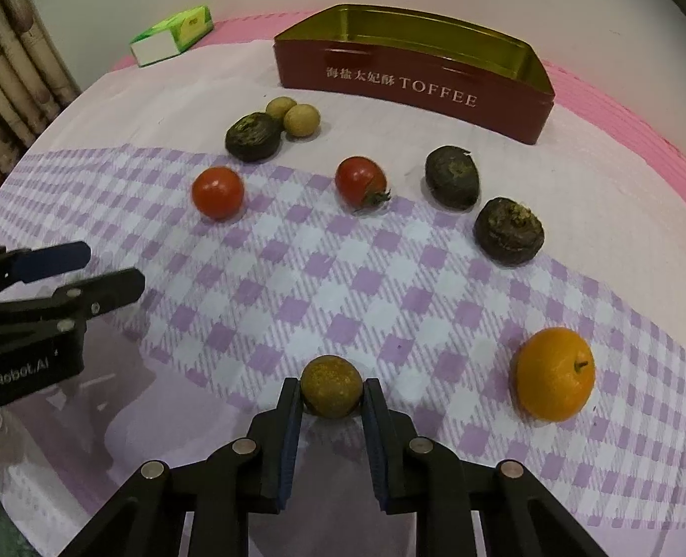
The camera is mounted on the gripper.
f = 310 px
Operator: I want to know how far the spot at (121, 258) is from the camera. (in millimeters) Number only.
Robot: 163
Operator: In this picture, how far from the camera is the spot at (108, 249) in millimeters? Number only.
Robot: 167
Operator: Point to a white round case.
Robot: Not found.
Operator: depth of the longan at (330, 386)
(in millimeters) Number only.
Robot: 103
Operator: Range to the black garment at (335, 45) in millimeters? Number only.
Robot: Not found.
